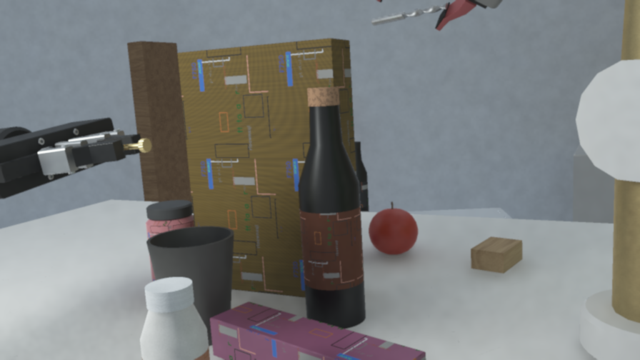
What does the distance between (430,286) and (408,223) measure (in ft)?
0.402

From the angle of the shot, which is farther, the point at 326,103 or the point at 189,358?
the point at 326,103

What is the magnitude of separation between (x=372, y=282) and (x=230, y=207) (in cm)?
18.9

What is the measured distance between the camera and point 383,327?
562 mm

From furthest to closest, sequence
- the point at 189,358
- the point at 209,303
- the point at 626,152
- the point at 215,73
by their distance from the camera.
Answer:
1. the point at 215,73
2. the point at 209,303
3. the point at 626,152
4. the point at 189,358

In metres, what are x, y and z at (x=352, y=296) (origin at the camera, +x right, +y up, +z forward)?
(0.031, -0.113, 0.564)

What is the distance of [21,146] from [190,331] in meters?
0.175

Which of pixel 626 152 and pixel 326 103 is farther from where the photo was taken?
pixel 326 103

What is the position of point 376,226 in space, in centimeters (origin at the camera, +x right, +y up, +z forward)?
(7.5, -6.2, 77.5)

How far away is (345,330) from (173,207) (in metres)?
0.308

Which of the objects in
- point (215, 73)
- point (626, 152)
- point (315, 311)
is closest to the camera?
point (626, 152)

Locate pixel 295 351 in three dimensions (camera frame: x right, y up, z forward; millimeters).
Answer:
(-19, -133, 452)

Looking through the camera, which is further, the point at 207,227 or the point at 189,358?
the point at 207,227

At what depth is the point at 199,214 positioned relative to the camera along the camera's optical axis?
0.695m

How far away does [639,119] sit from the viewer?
0.421 m

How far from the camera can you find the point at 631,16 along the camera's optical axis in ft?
1.424

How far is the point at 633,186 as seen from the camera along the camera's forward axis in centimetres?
44.6

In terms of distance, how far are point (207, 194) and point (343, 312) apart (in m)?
0.226

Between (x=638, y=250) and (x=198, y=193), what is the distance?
0.459 m

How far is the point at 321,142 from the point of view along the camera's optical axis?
54.9 cm

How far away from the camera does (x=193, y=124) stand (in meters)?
0.676

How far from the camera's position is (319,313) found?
1.856ft

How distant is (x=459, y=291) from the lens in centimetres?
64.6
